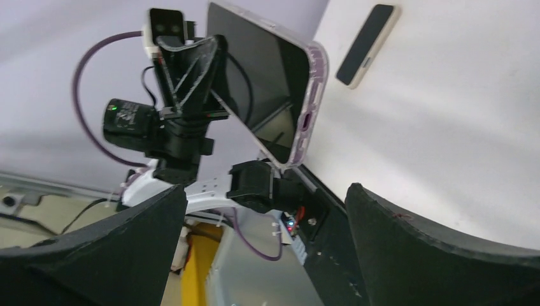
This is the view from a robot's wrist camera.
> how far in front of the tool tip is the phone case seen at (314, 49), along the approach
about 3.9 centimeters
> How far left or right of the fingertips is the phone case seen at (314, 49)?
right 2.2 centimeters
